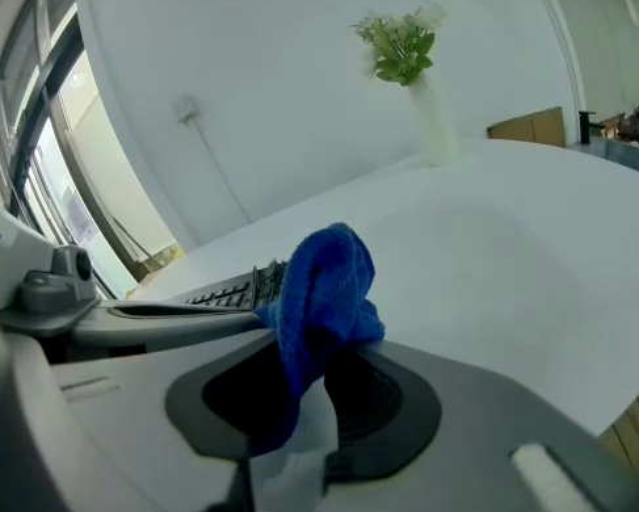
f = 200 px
What distance separates the white vase at column 431, row 126 from the camera?
=> 300 millimetres
quick q: the cloth at column 324, row 288 farther from cam than the spot at column 390, row 96?
=> Nope
The spot at column 137, row 225 or the spot at column 186, row 296: which one is farther away from the camera?
=> The spot at column 137, row 225
Estimate the distance between the camera and the spot at column 243, row 214.
=> 739 millimetres
